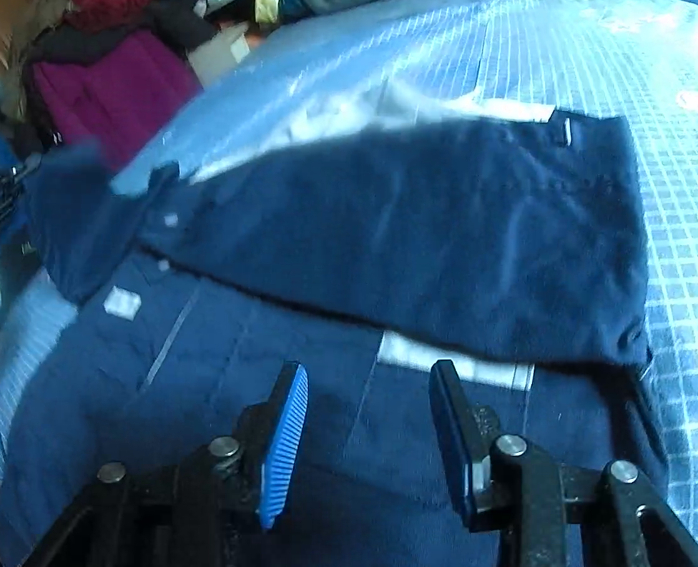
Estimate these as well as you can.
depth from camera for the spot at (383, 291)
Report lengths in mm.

202 millimeters

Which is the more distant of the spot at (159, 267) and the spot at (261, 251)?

the spot at (159, 267)

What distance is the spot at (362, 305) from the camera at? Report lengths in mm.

202 millimeters

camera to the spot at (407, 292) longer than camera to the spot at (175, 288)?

no

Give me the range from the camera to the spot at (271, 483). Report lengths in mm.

73 millimeters

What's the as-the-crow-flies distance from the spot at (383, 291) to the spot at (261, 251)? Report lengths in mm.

103 millimeters

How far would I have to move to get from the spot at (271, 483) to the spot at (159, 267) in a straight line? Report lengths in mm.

296 millimeters

